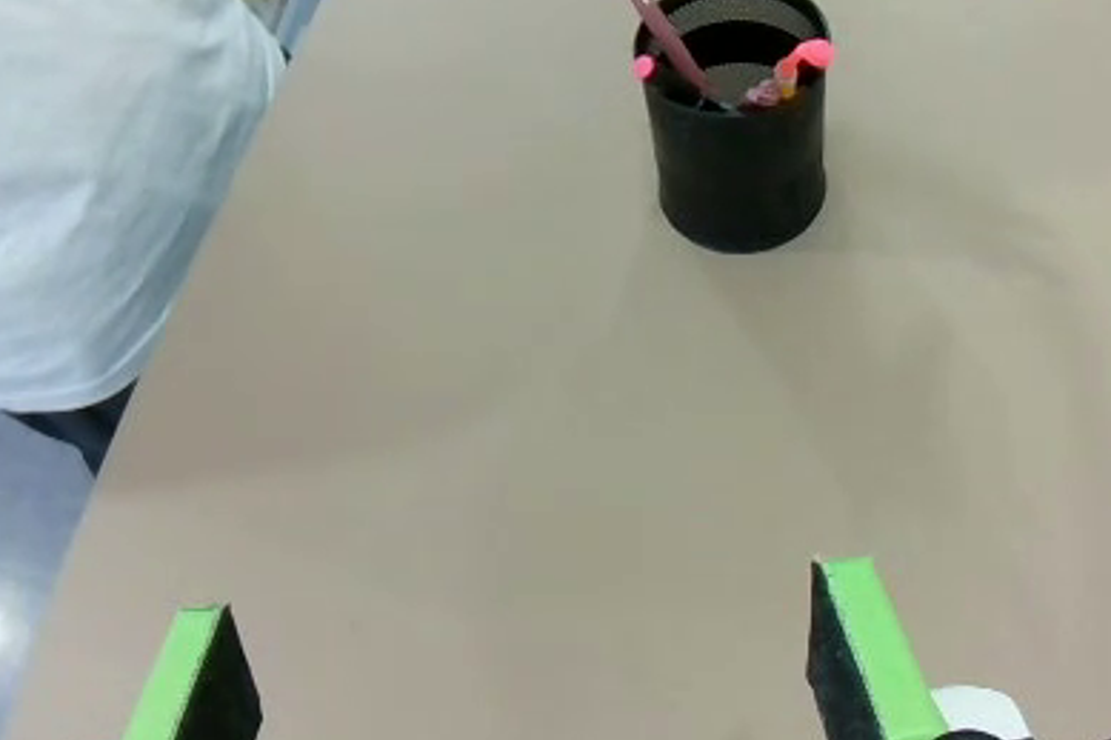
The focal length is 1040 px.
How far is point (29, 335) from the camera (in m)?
0.625
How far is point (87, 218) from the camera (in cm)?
59.7
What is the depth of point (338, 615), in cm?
43.7
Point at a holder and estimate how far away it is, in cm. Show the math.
Pixel: (738, 118)
Edges: (649, 114), (823, 114)
Size in pixels = 823 - 649 = 174 px
Actual size: about 7.3 cm
Distance = focal length * actual size / size in pixels = 1040 * 7.3 / 174 = 43.6 cm
